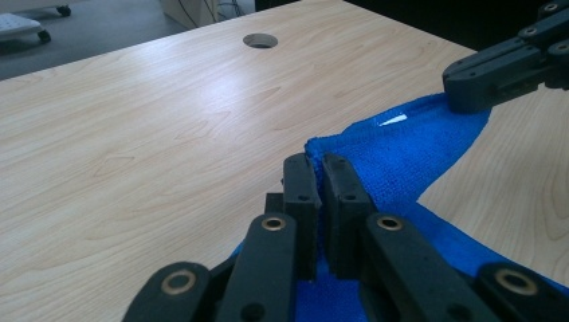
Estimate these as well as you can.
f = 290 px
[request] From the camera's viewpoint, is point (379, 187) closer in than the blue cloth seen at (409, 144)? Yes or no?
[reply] yes
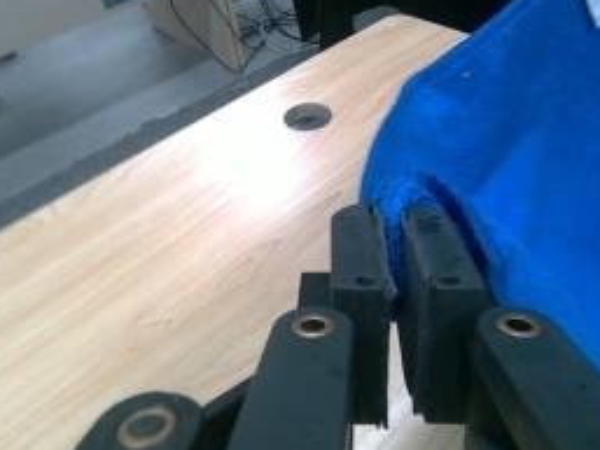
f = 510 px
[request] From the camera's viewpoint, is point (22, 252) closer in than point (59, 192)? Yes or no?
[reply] yes
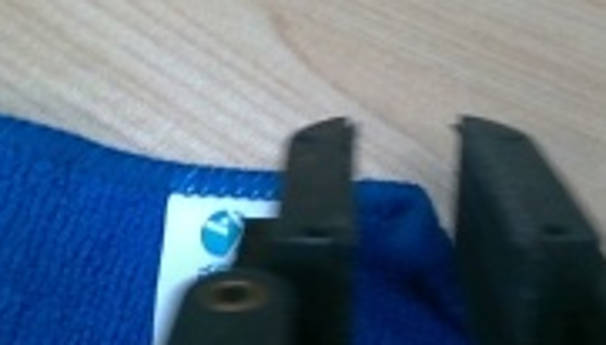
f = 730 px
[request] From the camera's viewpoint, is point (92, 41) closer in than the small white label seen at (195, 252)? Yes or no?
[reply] no
